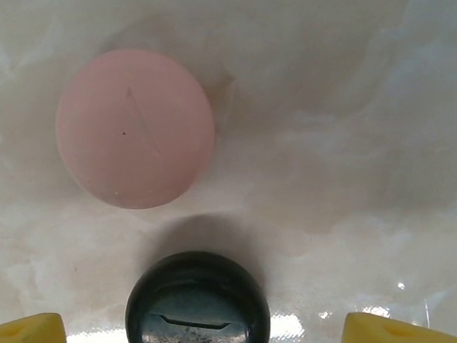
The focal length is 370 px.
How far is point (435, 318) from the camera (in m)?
0.130
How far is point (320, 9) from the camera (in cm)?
11.4
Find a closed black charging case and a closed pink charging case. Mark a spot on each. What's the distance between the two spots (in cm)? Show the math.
Closed black charging case: pixel (198, 321), depth ≈ 11.9 cm
Closed pink charging case: pixel (135, 128), depth ≈ 10.8 cm
Gap in the image plane ≈ 6.3 cm
Depth gap = 11.9 - 10.8 = 1.1 cm
Straight-line distance = sqrt(gap in the image plane^2 + depth gap^2) = sqrt(6.3^2 + 1.1^2) = 6.4 cm
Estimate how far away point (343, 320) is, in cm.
13.4
